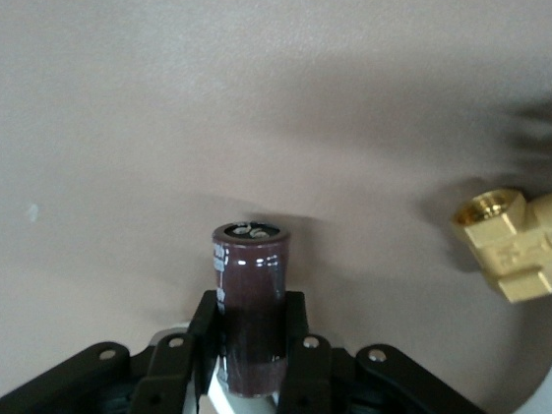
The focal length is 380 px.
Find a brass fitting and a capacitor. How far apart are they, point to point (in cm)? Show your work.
Brass fitting: pixel (515, 247), depth ≈ 13.0 cm
Capacitor: pixel (251, 301), depth ≈ 13.8 cm
Difference in the image plane ≈ 9.3 cm
Depth difference = 13.8 − 13.0 = 0.8 cm
Distance = √(difference in the image plane² + depth difference²) = √(9.3² + 0.8²) = 9.3 cm
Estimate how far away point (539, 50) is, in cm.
13.4
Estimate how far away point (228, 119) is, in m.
0.163
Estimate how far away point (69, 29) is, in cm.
16.7
